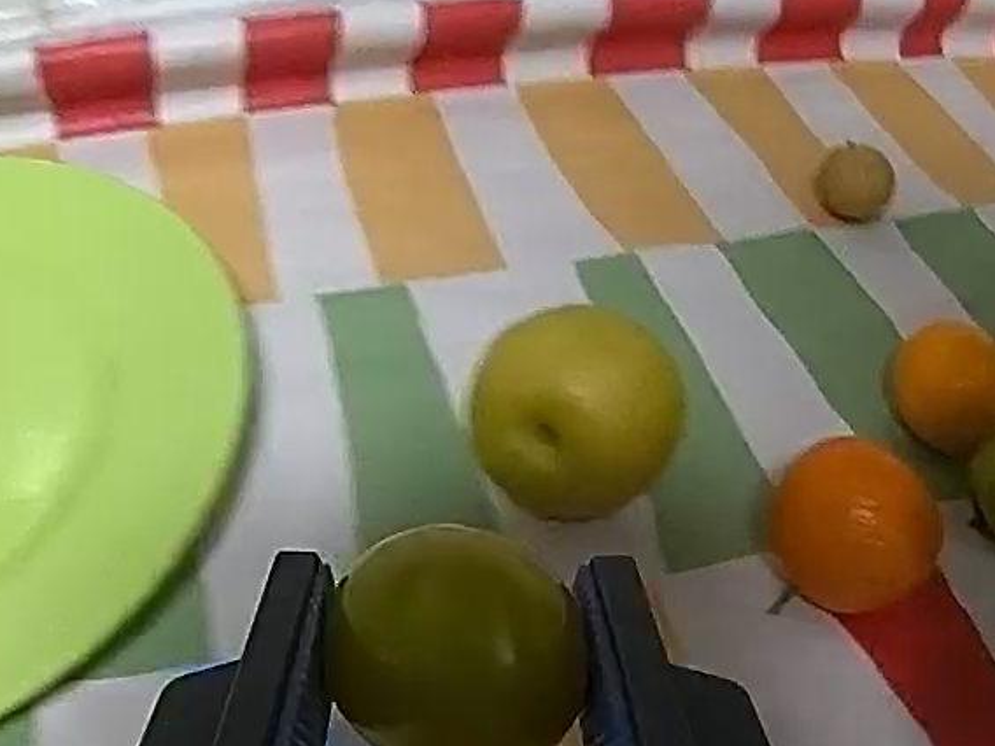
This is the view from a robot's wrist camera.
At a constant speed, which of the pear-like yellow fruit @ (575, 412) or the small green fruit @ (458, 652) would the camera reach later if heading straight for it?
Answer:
The pear-like yellow fruit.
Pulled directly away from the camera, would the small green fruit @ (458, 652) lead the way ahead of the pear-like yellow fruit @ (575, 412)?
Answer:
No.
